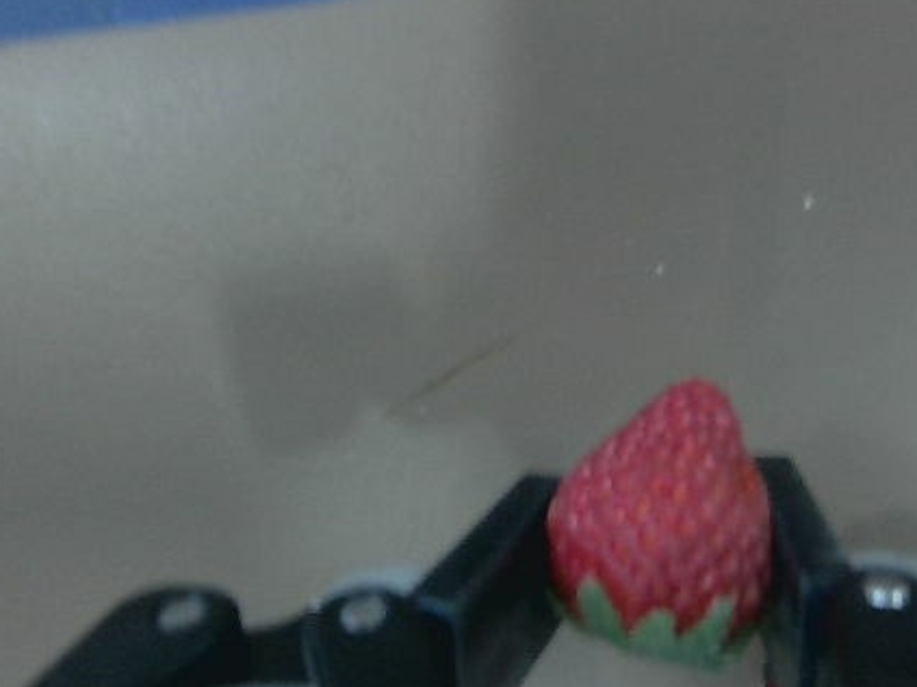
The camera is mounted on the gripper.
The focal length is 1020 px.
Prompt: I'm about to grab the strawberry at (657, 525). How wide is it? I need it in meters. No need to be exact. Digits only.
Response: 0.03

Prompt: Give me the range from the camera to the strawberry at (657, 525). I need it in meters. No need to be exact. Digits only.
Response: 0.13

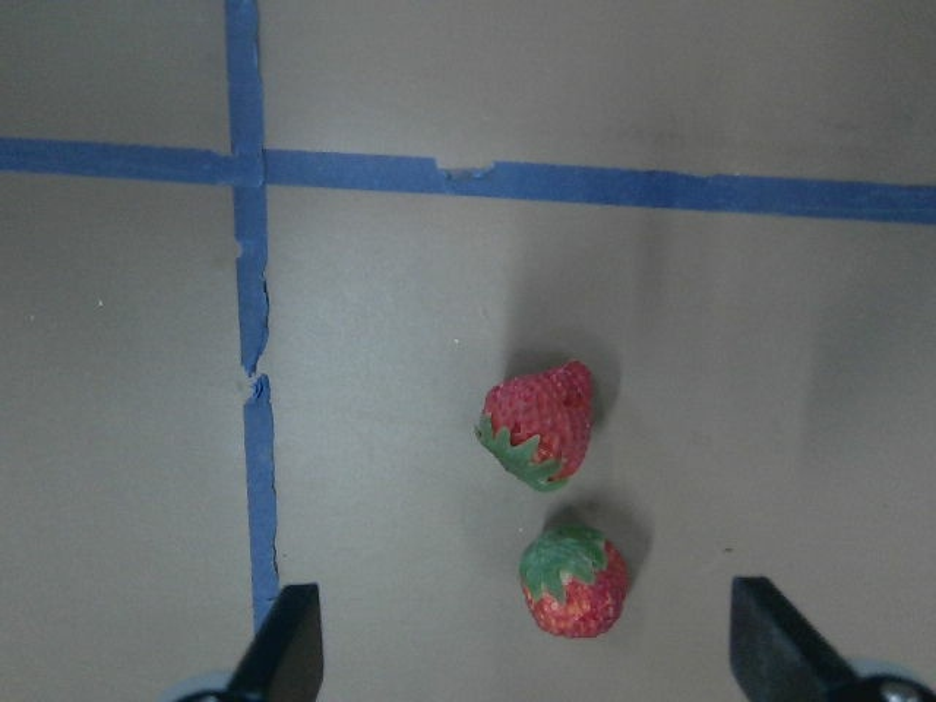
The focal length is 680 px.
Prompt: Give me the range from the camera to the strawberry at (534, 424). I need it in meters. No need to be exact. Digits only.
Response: 0.18

